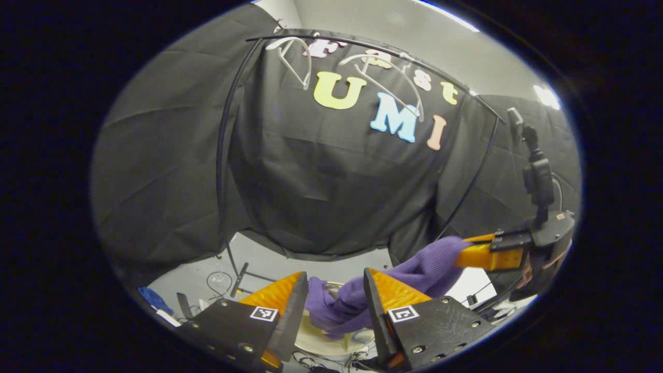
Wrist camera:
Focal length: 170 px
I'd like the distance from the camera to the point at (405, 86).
About 82.6 centimeters.
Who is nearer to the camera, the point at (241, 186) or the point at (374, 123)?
The point at (374, 123) sits closer.
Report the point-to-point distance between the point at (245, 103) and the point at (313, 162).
Around 63.5 centimeters, point to point.
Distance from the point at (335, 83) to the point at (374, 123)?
Straight line: 39.0 centimeters.
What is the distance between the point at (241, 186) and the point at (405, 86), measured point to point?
Looks like 137.7 centimeters.
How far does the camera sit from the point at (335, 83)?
83.2 centimeters.
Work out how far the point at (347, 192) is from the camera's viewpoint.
It's about 100.7 centimeters away.
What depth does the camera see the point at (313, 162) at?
I'd say 93.6 centimeters.
